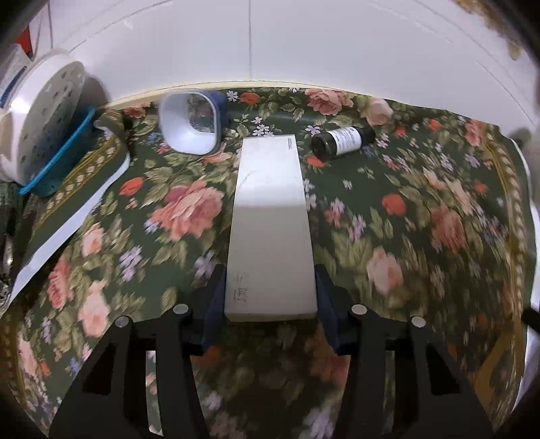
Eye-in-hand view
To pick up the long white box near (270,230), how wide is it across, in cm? 5 centimetres.
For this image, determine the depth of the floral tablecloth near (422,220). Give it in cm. 16 centimetres.
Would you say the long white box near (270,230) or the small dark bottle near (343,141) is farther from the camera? The small dark bottle.
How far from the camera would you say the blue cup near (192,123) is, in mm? 191 millimetres.
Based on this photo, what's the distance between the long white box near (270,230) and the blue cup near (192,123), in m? 0.15 metres.
